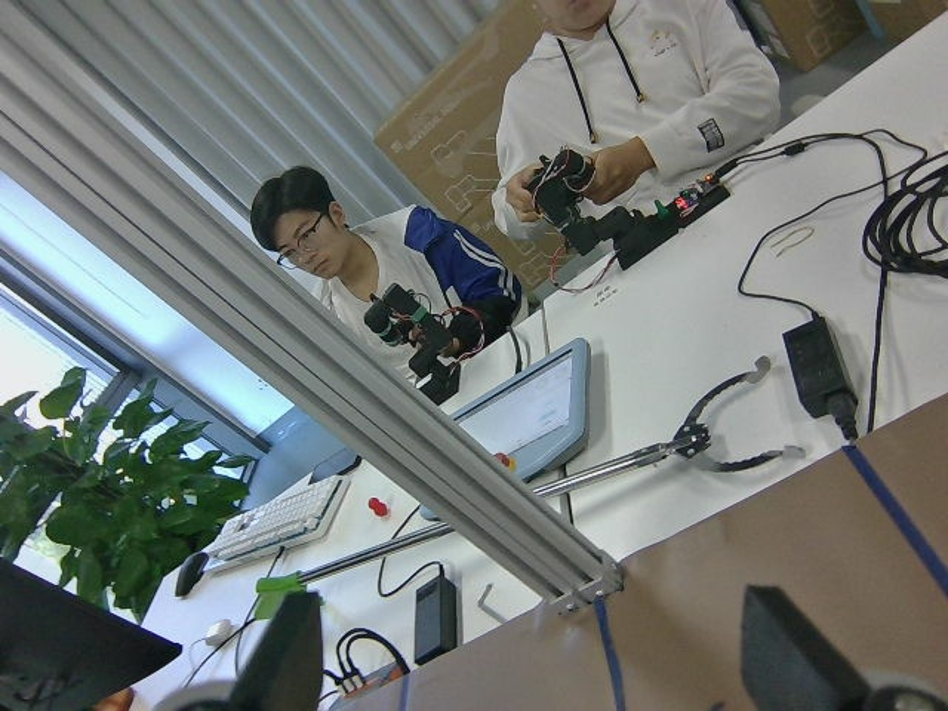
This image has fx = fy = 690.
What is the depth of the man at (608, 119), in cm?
138.0
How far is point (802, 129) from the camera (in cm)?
103.7
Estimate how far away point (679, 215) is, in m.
1.087
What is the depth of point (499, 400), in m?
1.051
